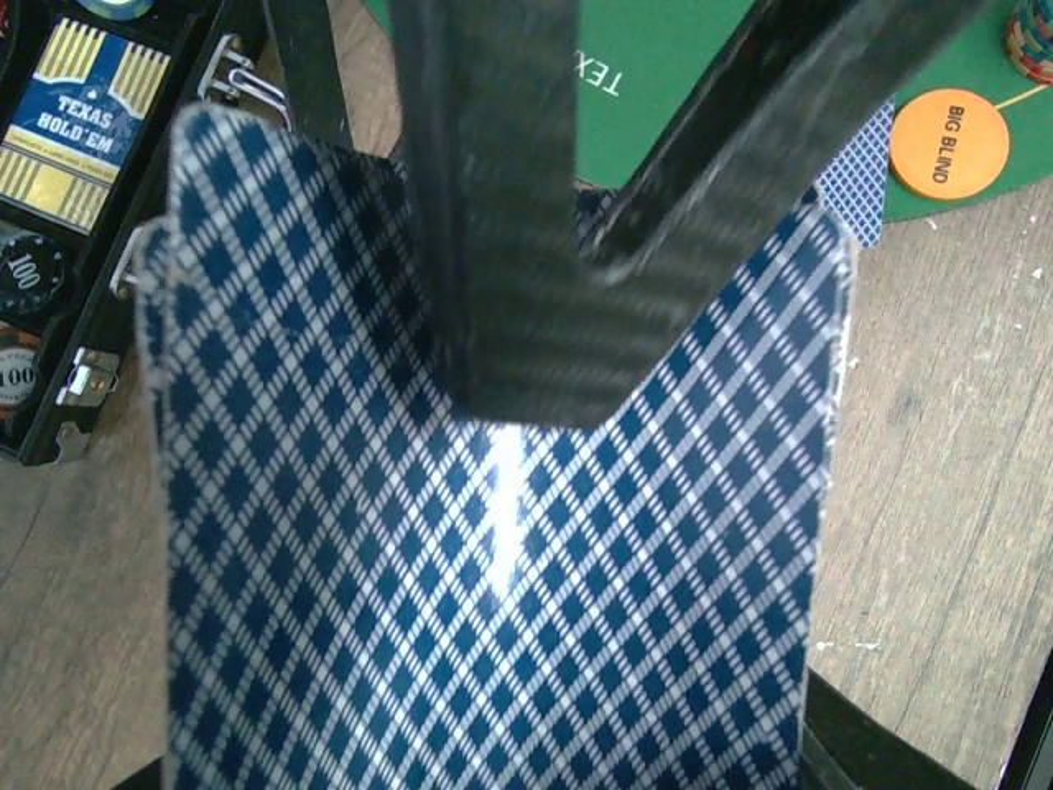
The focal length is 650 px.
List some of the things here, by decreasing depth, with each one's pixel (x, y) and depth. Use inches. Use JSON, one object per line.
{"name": "green poker mat", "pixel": [637, 61], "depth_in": 11.5}
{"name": "black poker chip", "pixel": [32, 265], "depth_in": 11.4}
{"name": "orange big blind button", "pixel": [946, 144], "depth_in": 10.7}

